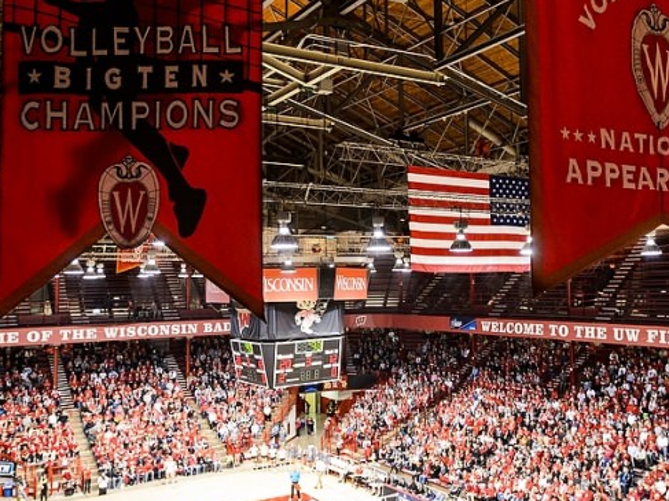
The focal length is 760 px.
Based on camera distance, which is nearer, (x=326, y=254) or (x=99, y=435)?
(x=99, y=435)

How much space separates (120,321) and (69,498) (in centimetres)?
761

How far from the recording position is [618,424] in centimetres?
2174

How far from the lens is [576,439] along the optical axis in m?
22.1

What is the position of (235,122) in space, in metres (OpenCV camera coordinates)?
(-0.49, -0.64, 3.86)

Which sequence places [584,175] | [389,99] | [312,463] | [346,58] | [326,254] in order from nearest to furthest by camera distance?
[584,175] → [346,58] → [389,99] → [312,463] → [326,254]

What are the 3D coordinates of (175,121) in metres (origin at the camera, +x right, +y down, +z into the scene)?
(-0.77, -0.64, 3.82)

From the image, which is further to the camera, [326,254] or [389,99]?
[326,254]

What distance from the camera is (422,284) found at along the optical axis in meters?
35.5

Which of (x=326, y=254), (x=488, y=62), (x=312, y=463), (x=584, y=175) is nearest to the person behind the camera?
(x=584, y=175)

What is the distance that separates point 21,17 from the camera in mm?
3797

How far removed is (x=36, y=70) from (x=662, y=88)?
3.30 m

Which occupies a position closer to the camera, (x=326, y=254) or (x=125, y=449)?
(x=125, y=449)

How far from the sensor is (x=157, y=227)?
3.70m

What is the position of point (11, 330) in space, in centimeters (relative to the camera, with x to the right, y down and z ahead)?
(-1120, 278, 2772)

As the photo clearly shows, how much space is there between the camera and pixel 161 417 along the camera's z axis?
30.7m

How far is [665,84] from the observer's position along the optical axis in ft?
13.6

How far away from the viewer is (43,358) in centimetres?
3344

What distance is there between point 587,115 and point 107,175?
2445 millimetres

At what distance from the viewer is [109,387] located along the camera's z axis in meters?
32.2

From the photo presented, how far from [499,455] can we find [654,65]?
20597 mm

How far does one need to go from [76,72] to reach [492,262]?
1295 cm

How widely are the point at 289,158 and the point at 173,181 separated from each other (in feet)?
98.6
